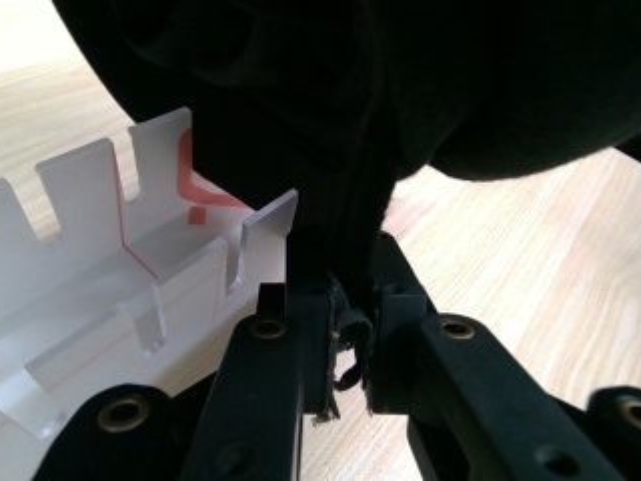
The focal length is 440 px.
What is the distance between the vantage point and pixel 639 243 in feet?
1.089

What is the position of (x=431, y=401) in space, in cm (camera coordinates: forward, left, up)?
(7.2, -1.8, -2.7)

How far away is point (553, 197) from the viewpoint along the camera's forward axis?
0.342 m

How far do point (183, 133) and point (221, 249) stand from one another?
0.071 meters

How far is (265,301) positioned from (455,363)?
0.043m

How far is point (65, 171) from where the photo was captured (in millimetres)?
154

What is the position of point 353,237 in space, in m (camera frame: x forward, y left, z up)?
(0.086, -0.006, 0.001)

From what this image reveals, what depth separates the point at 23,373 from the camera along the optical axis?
0.534 feet

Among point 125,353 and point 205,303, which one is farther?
point 205,303

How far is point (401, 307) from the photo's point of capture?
80 mm

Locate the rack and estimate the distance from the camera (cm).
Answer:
(79, 271), 19.2 cm

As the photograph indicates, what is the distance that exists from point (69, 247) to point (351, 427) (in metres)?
0.142

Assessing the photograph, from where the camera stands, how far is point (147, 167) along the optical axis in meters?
0.187

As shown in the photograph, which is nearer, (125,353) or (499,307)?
(125,353)

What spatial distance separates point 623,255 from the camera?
31.7 centimetres

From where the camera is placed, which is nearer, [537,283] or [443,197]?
[537,283]

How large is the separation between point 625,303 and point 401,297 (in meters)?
0.273

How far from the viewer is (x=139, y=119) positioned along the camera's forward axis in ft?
0.626
